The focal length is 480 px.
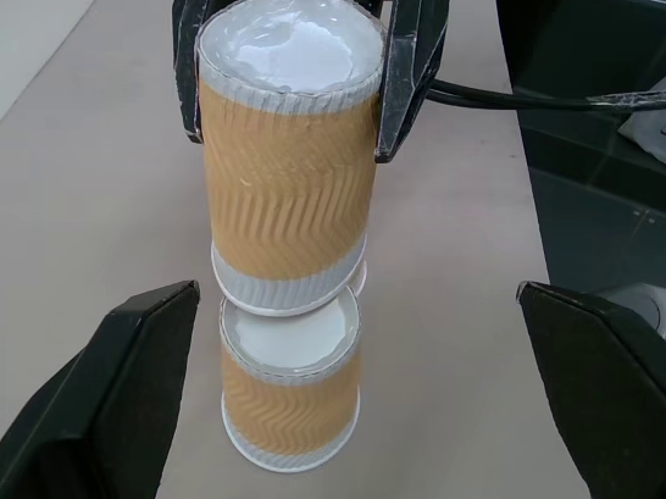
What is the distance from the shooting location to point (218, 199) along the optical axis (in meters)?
0.14

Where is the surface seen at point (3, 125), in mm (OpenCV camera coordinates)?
(-244, -92, 348)

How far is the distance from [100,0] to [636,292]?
55.4 cm

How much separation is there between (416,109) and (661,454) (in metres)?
0.09

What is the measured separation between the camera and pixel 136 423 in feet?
0.22

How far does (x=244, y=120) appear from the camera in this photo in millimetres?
114

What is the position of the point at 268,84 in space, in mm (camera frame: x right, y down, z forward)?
(-15, -38, 111)

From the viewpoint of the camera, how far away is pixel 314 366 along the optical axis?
0.17 metres

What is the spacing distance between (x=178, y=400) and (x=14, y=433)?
0.03m

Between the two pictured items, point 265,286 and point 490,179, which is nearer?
point 265,286

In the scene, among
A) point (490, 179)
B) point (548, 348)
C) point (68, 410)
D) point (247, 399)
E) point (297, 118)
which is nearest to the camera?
point (68, 410)

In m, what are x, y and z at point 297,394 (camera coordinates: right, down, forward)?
(-0.013, 0.054, 0.177)

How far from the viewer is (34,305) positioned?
0.26 m

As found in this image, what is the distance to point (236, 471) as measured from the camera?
22.1 cm

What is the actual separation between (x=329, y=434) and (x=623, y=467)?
0.15 m

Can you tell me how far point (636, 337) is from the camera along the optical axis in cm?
7.2

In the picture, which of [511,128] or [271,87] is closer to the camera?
[271,87]

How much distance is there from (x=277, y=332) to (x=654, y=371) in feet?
0.41

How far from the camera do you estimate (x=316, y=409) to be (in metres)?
0.19

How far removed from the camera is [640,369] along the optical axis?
6.7cm

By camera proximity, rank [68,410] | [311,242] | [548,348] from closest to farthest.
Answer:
[68,410]
[548,348]
[311,242]

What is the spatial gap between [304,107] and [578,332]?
0.07m

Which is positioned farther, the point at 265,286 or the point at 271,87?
the point at 265,286
